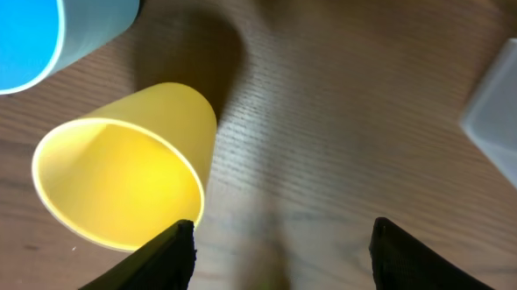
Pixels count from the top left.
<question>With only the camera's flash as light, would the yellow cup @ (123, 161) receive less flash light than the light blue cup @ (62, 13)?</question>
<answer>yes</answer>
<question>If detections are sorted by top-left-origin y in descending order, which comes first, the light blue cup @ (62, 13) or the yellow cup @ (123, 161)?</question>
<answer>the yellow cup</answer>
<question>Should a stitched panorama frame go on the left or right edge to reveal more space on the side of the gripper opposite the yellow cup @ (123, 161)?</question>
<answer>right</answer>
